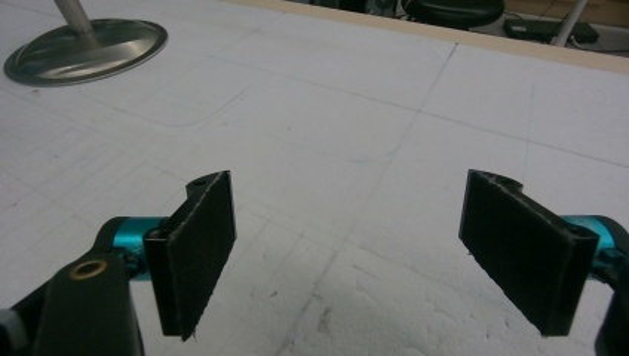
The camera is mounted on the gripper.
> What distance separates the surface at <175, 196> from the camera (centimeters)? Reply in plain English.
About 18.6cm from the camera.
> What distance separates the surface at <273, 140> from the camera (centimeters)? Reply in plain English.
About 21.9cm from the camera.
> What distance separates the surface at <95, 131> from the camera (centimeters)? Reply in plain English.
About 23.1cm from the camera.
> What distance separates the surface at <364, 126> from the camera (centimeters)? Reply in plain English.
About 22.6cm from the camera.
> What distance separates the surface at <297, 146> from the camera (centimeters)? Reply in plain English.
About 21.4cm from the camera.
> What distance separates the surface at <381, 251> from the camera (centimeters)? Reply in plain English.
About 15.8cm from the camera.
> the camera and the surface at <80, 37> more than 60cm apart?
No.
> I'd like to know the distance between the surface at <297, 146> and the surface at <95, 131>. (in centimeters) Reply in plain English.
Approximately 14.8cm.
